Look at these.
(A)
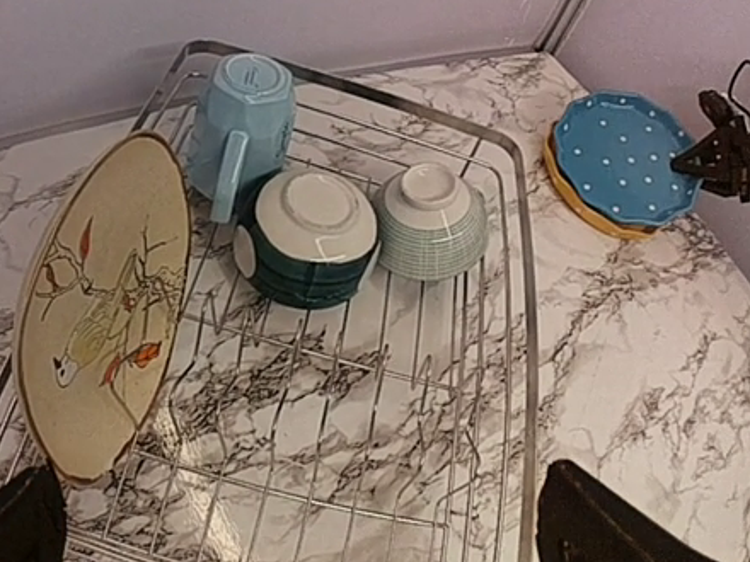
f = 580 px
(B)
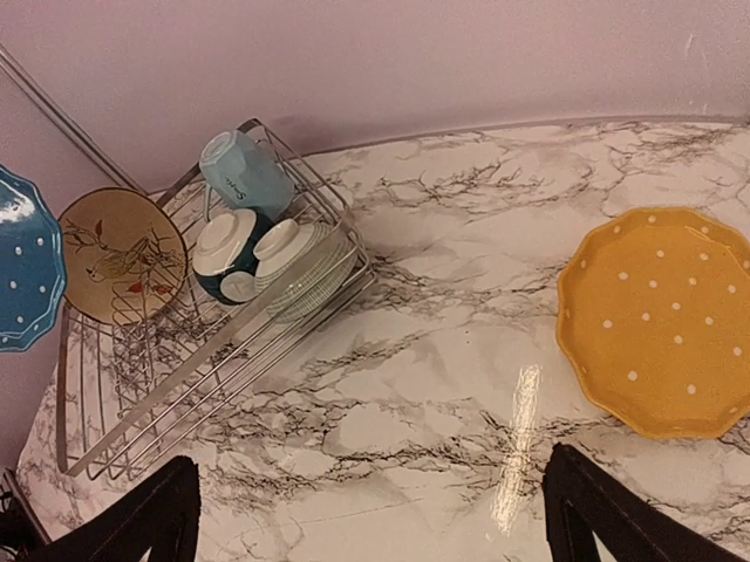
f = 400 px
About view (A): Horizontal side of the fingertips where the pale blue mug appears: left
